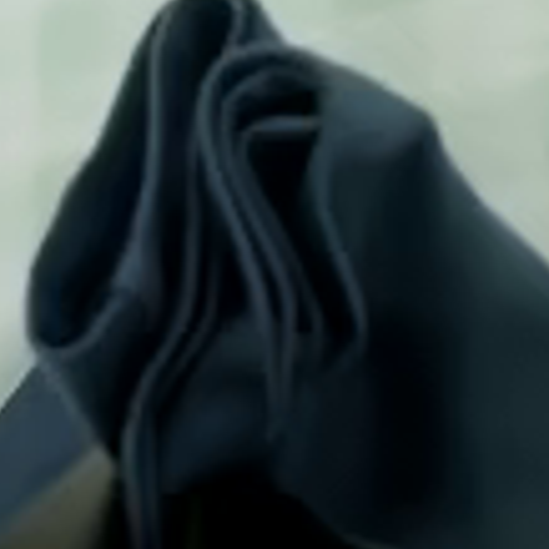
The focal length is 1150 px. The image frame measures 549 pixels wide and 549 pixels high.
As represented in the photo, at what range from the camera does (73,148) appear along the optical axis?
518 mm

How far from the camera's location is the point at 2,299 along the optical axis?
52.8 cm

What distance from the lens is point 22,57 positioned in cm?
54.2

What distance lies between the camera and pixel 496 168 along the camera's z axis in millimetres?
420

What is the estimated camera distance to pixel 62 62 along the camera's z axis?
52.9cm

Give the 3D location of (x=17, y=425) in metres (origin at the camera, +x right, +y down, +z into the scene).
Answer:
(-0.115, 0.068, 0.510)

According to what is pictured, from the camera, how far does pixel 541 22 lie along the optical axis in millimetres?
421

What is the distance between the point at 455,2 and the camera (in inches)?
17.27

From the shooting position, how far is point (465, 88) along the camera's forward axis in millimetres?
431

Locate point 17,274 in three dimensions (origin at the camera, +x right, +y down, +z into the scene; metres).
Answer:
(-0.118, 0.000, 0.525)

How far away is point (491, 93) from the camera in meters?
0.426
